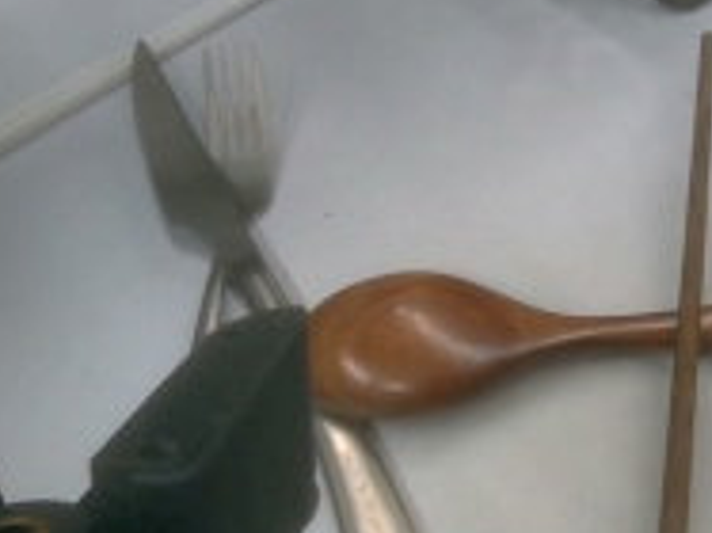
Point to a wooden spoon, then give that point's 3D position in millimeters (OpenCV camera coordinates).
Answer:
(481, 336), at (33, 18, 211)

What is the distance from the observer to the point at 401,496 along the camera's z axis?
211 millimetres

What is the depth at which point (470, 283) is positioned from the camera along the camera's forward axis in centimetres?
22.2

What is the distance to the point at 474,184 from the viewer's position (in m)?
0.26

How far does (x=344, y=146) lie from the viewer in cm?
28.7

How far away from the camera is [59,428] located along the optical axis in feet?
0.84

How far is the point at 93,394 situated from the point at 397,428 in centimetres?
9.5

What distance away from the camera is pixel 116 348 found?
265mm

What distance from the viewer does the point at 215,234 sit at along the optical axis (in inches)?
10.78

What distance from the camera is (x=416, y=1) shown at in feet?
1.04

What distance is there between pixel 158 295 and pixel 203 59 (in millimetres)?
106

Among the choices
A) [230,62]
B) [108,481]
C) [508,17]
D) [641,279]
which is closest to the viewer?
[108,481]

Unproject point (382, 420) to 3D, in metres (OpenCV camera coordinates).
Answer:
(0.008, 0.042, 0.225)

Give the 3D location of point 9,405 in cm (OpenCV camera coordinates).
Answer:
(-10.2, 4.2, 26.5)

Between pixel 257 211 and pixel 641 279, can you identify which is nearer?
pixel 641 279

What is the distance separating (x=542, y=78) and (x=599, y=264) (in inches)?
3.12

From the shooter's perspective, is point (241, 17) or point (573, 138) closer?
point (573, 138)
